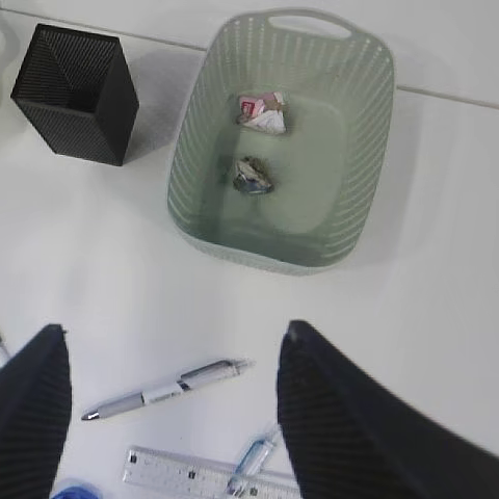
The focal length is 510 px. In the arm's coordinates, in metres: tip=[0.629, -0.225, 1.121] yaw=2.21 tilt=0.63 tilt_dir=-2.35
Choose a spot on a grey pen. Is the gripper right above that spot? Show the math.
Grey pen: at (164, 390)
Spot straight below the gripper: (205, 332)
Error right in the image: about -0.035 m
Error up in the image: about -0.047 m
Image right, in the arm's axes = (cos(yaw), sin(yaw)) = (cos(2.21), sin(2.21)) = (-0.597, 0.803)
Image up, in the arm's axes = (-sin(yaw), cos(yaw)) = (-0.803, -0.597)
Move = error right * image right + error up * image up = -0.035 * (-0.597, 0.803) + (-0.047) * (-0.803, -0.597) = (0.059, 0.000) m
New position = tip + move = (0.629, -0.225) + (0.059, 0.000) = (0.688, -0.225) m
Length of the move = sqrt(0.059^2 + 0.000^2) = 0.059 m
Lined up (within 0.02 m)? 0.059 >= 0.02, so no
